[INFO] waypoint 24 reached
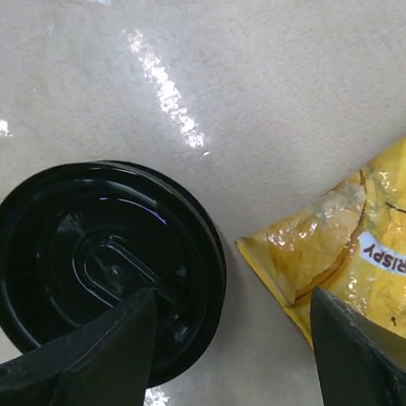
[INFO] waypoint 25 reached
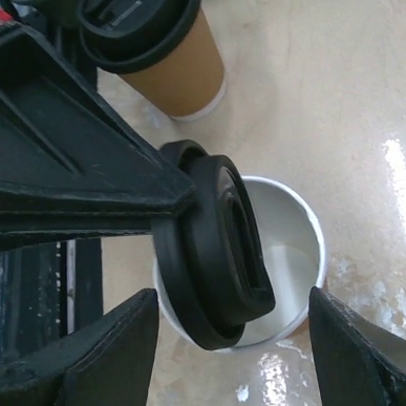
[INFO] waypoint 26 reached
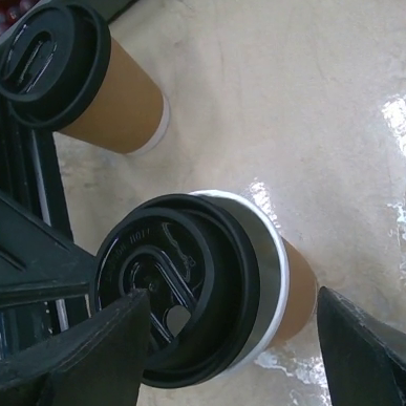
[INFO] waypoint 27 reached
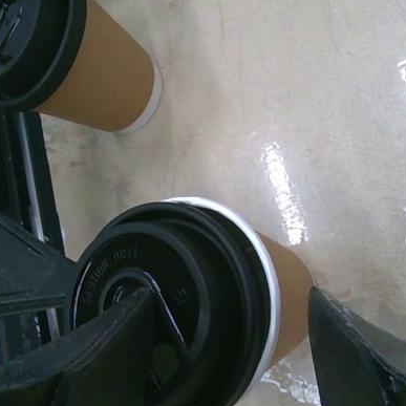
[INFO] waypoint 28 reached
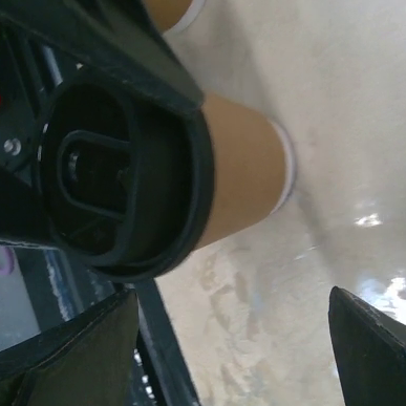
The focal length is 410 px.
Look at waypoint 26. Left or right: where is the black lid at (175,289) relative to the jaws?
Left.
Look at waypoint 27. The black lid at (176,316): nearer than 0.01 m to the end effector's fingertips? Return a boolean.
False
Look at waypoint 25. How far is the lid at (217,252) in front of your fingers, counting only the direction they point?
0.007 m.
